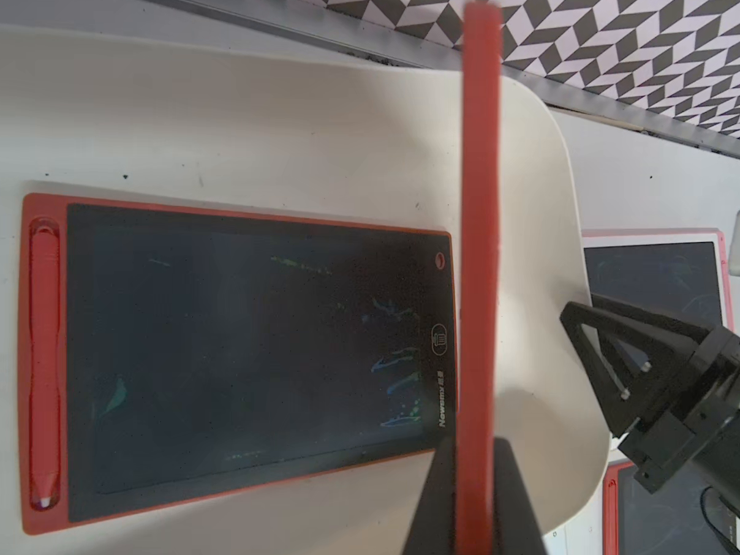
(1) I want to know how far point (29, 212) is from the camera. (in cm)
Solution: 20.9 centimetres
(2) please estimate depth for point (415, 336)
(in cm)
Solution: 27.2 centimetres
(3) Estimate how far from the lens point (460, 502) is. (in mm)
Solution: 67 millimetres
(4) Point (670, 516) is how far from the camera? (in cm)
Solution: 38.8 centimetres
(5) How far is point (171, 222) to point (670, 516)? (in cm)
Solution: 51.1 centimetres
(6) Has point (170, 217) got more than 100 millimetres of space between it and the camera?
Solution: yep
